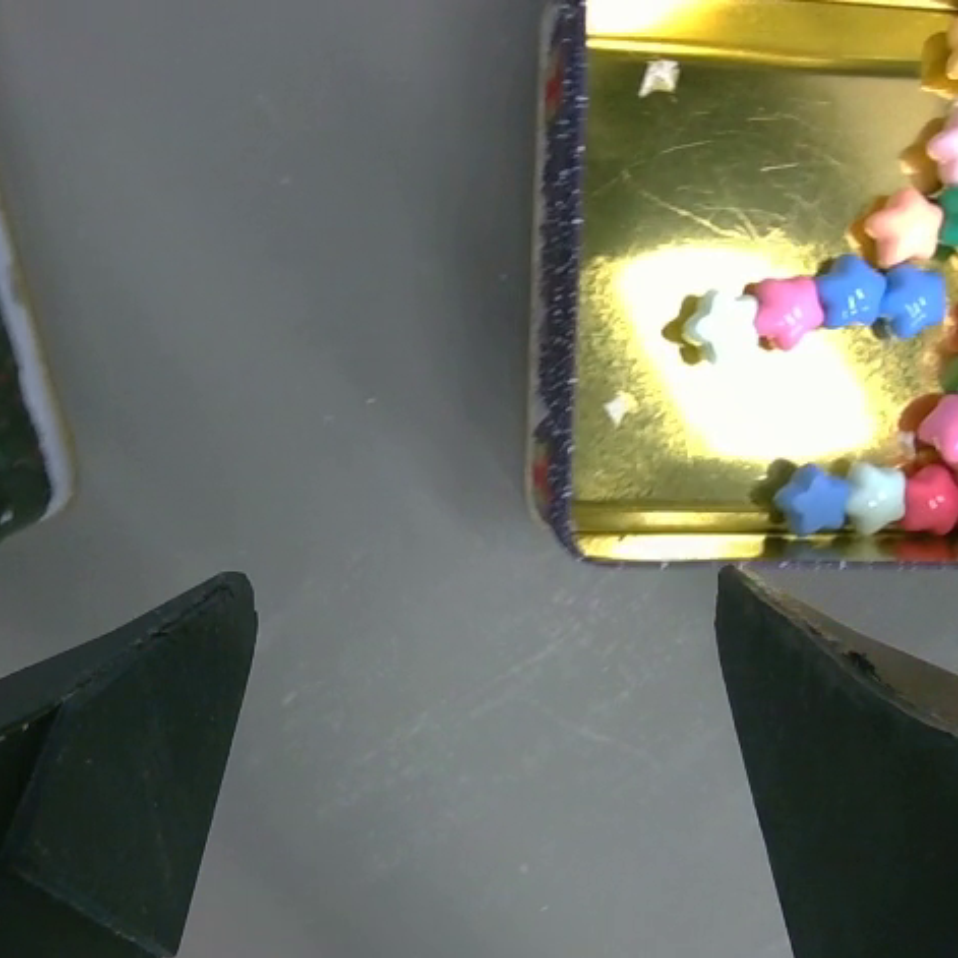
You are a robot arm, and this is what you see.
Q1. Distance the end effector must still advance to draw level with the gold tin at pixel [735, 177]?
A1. It's 15.8 centimeters.

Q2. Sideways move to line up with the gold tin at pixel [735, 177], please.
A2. Estimate: 8.0 centimeters to the right.

